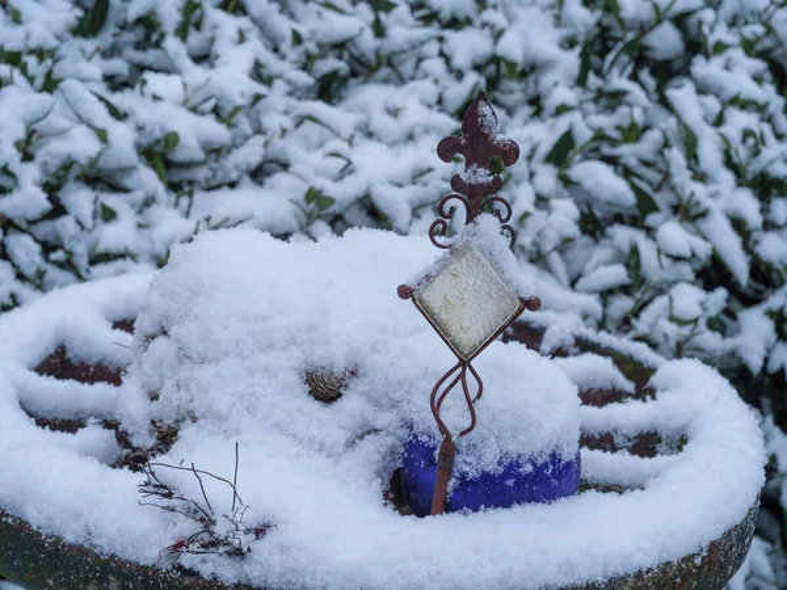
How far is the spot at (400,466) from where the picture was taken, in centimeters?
118.0 centimeters from the camera.
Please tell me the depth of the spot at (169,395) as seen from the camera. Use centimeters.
120.6 centimeters, roughly.
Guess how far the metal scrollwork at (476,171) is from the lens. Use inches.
It's roughly 44.9 inches from the lens.
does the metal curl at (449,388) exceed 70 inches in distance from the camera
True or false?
false
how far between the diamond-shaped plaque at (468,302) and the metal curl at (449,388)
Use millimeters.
Just about 72 millimeters.
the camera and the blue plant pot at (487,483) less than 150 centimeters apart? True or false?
true
